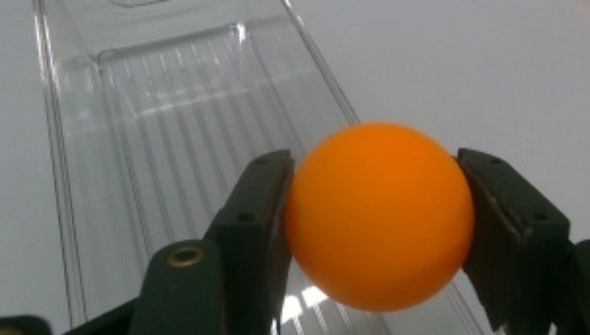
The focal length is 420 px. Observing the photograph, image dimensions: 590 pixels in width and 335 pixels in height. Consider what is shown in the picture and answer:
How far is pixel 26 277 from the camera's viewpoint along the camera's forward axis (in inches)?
7.85

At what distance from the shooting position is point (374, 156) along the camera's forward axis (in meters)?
0.071

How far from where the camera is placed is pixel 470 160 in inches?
3.19

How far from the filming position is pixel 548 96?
25.5 centimetres

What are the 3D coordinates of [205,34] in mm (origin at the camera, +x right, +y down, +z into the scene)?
(-57, -86, 275)

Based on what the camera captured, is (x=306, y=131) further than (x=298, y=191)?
Yes

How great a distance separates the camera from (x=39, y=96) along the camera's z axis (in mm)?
250

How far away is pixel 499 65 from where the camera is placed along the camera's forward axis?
0.268m

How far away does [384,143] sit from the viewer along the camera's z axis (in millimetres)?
73

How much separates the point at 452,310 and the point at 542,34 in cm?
21.6

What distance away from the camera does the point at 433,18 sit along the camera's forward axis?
0.290 meters

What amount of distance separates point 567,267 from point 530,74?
24.6cm

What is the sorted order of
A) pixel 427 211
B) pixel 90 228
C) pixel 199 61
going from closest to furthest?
pixel 427 211 < pixel 90 228 < pixel 199 61

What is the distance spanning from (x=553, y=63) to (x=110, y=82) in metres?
0.284

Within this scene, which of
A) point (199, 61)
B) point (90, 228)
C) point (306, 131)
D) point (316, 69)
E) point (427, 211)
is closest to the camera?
point (427, 211)

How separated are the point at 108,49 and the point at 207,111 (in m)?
0.078

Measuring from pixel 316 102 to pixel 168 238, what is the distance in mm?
111

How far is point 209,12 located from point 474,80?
0.180 metres

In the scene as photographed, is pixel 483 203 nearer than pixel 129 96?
Yes

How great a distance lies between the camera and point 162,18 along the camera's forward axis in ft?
0.921

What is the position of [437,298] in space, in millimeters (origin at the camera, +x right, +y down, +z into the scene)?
(66, 61, 191)

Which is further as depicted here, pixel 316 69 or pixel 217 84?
pixel 217 84

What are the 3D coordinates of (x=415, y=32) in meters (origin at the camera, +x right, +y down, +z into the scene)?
(0.083, -0.093, 0.283)
